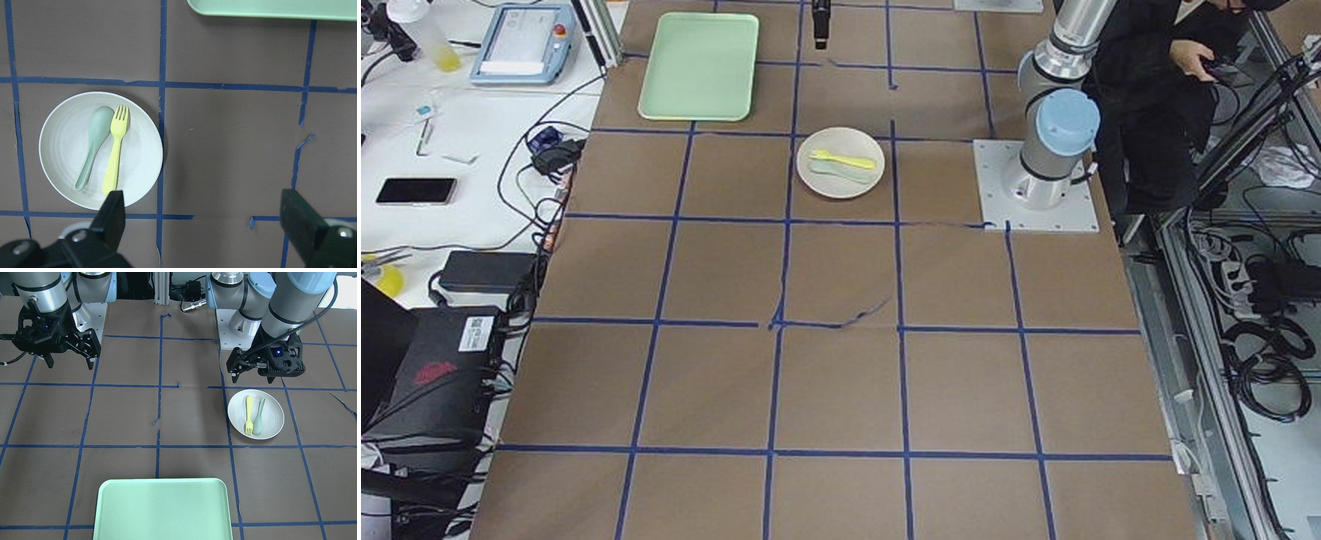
Could you tell me how far to the left or right the plate near (61, 150) is from the fingers, in cm? Leave out the unit. Count right as positive. -22
How far forward along the gripper's pointing direction does the plate near (61, 150) sit relative to the gripper's fingertips, in cm? Leave out the unit. 27
